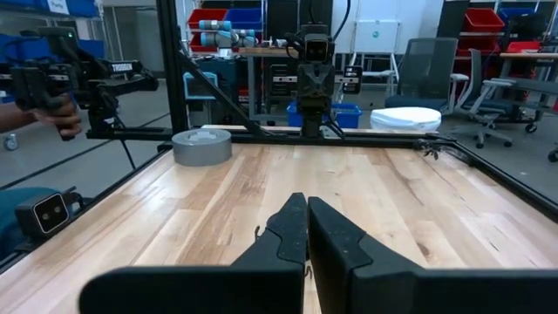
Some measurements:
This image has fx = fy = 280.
what depth is the spot at pixel (x=20, y=182) at
Options: 15 feet | 7 feet
7 feet
Report the depth value at the spot at pixel (x=53, y=255). Use feet. Roughly is fine.
1 foot
Depth of the spot at pixel (x=477, y=99) from the viewer?
Options: 3 feet | 6 feet | 10 feet | 2 feet
10 feet
